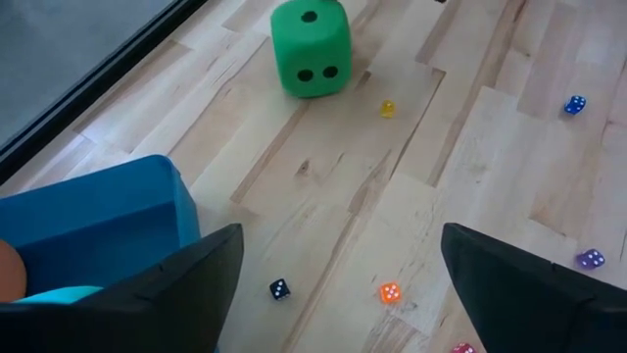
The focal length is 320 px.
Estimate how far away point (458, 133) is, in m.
0.343
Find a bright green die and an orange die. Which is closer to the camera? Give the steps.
Bright green die: at (310, 21), depth ≈ 32.6 cm
Orange die: at (390, 289), depth ≈ 26.7 cm
Comparison: 26.7 < 32.6
Closer to the camera: orange die
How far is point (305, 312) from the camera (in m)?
0.268
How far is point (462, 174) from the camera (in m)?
0.321
